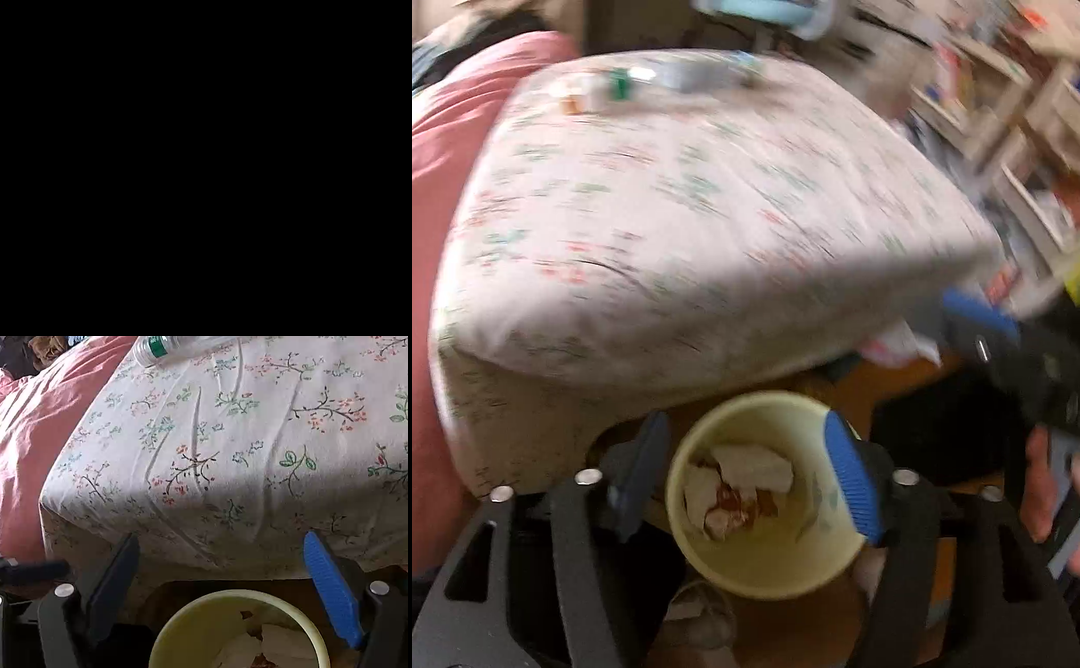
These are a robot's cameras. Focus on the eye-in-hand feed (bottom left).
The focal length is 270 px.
**Please tell me the depth of the bed near (309, 418) as seen from the camera.
A. 6.8 inches
B. 14.6 inches**
A

**How far is the bin near (178, 667) to pixel (363, 443)?
A. 14.9 inches
B. 7.4 inches**
A

**Tell me the distance between the camera and the bin near (178, 667).
A. 8.4 inches
B. 13.6 inches**
B

**Need depth of the pink quilt near (47, 418) from the camera.
A. 15.7 inches
B. 11.1 inches
C. 22.2 inches**
A

**Distance between the pink quilt near (47, 418) and the bed near (309, 418) please
A. 9.5 inches
B. 5.3 inches
C. 17.0 inches**
C

**Are the camera and pixel (213, 474) more than 10 inches apart?
A. No
B. Yes**
A

**Check: pixel (131, 487) nearer than 13 inches to camera?
A. No
B. Yes**
B

